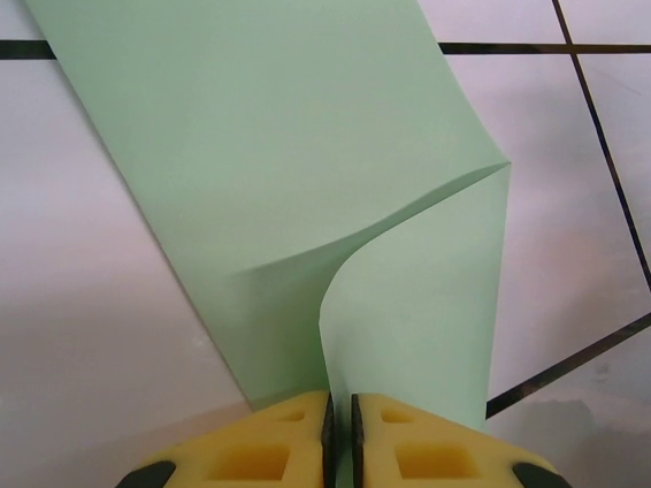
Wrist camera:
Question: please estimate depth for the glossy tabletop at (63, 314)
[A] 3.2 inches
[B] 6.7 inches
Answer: [A] 3.2 inches

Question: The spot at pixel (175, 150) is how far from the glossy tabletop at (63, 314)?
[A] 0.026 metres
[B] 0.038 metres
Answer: [B] 0.038 metres

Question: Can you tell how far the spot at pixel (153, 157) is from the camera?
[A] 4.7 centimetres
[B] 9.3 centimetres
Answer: [B] 9.3 centimetres

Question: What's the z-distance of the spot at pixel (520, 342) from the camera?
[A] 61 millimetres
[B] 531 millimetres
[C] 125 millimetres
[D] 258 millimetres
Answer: [C] 125 millimetres

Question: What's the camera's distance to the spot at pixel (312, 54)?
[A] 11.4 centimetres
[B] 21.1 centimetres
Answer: [A] 11.4 centimetres

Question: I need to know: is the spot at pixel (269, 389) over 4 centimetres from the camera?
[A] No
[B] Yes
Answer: [B] Yes

